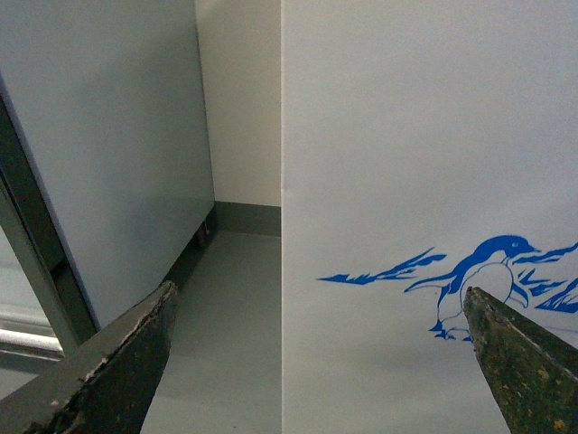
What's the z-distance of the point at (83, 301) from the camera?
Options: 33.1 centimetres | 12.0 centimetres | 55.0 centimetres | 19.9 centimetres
55.0 centimetres
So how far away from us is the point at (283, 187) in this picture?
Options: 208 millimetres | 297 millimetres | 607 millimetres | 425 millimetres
297 millimetres
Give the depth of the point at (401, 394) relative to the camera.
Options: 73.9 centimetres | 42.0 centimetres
42.0 centimetres
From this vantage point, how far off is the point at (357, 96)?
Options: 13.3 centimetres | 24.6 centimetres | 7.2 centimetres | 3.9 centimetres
24.6 centimetres
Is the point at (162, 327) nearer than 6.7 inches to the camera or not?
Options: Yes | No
Yes
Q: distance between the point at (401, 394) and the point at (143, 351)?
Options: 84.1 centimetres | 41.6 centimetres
41.6 centimetres
